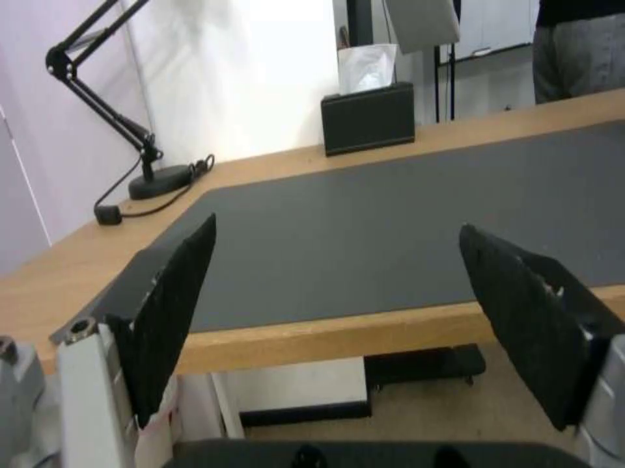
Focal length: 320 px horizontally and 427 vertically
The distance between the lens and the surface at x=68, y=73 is 67.0 centimeters.
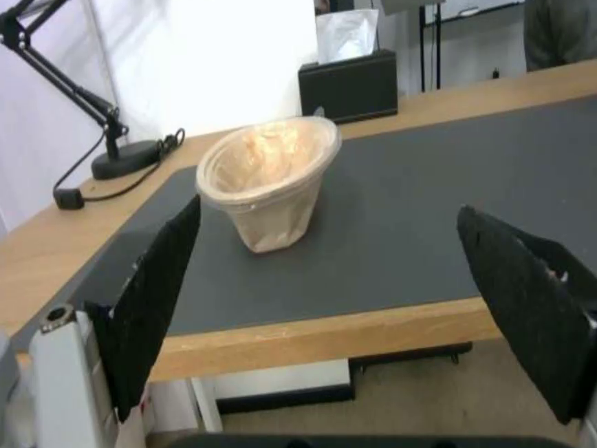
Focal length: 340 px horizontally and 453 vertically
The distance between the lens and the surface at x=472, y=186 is 38.0 centimeters.
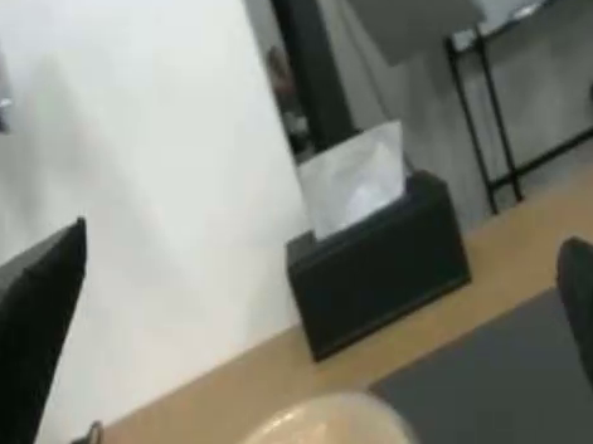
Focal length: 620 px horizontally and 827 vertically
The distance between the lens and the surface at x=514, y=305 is 61.2 centimeters.
